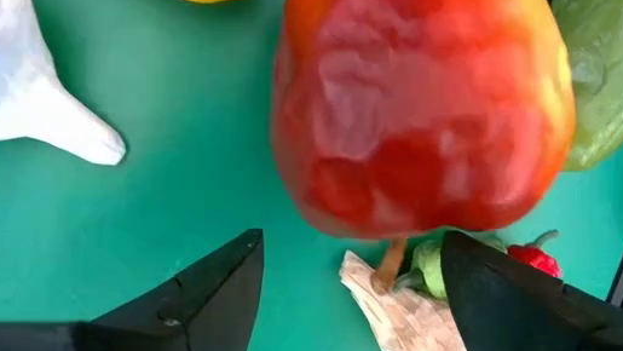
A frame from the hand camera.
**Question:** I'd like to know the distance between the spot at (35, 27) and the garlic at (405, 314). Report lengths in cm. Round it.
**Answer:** 14 cm

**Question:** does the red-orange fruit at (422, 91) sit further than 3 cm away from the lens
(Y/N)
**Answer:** Y

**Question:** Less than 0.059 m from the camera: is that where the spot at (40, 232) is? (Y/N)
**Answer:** N

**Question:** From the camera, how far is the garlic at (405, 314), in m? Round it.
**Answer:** 0.14 m

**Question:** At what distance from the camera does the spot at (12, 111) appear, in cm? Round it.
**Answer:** 9 cm

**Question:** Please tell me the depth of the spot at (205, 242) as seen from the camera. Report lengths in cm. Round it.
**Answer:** 14 cm

